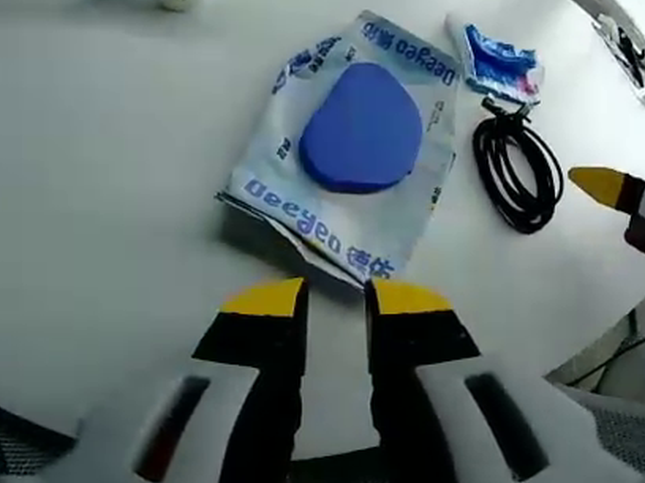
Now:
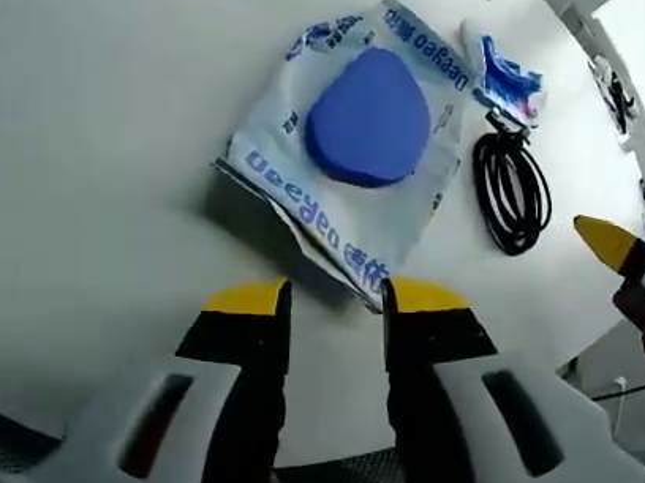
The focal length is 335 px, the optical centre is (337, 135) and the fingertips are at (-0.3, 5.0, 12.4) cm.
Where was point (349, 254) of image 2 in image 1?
[353, 256]
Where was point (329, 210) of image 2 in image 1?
[329, 220]
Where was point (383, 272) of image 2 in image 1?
[388, 268]
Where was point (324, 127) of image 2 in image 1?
[317, 146]
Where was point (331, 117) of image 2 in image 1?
[322, 137]
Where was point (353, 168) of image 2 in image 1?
[348, 178]
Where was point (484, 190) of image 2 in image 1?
[489, 175]
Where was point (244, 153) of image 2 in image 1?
[243, 183]
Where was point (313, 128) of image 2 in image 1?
[306, 150]
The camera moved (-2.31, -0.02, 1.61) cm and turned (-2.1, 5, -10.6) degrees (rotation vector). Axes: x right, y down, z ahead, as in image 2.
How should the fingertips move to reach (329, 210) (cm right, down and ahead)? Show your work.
In image 1: (329, 220)
Lens distortion: small
Without the rotation = (329, 220) rotated by (2.1, -5, 10.6) degrees = (286, 202)
Shift in x = 286 − 329 = -43 px
Pixels from centre = 286 − 337 = -51 px
Depth = (focal length × move right − pixels from centre × move ahead) ÷ shift = (335 × (-2.31) − (-51) × 1.61) ÷ (-43) = (-773.85 − (-82.11)) ÷ (-43) = -691.74 ÷ (-43) = 16.1 cm
Right of the camera = (x − centre x) × depth ÷ focal length = (329 − 337) × 16.1 ÷ 335 = -0.4 cm
Down from the camera = (y − centre y) × depth ÷ focal length = (210 − 135) × 16.1 ÷ 335 = 3.6 cm
From the fingertips = (right, down, depth) − fingertips = (-0.4, 3.6, 16.1) − (-0.3, 5.0, 12.4) = (-0.1, -1.4, 3.7) cm
Is that point where the fingertips would close? no
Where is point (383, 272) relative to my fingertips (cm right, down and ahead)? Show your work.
In image 1: (388, 268)
Lens distortion: small
Without the rotation = (388, 268) rotated by (2.1, -5, 10.6) degrees = (334, 258)
Shift in x = 334 − 383 = -49 px
Pixels from centre = 334 − 337 = -3 px
Depth = (focal length × move right − pixels from centre × move ahead) ÷ shift = (335 × (-2.31) − (-3) × 1.61) ÷ (-49) = (-773.85 − (-4.83)) ÷ (-49) = -769.02 ÷ (-49) = 15.7 cm
Right of the camera ≈ 2.3 cm
Down from the camera ≈ 6.9 cm
From the fingertips = (right, down, depth) − fingertips = (2.3, 6.9, 15.7) − (-0.3, 5.0, 12.4) = (2.6, 1.9, 3.3) cm
Is that point where the fingertips would close? no
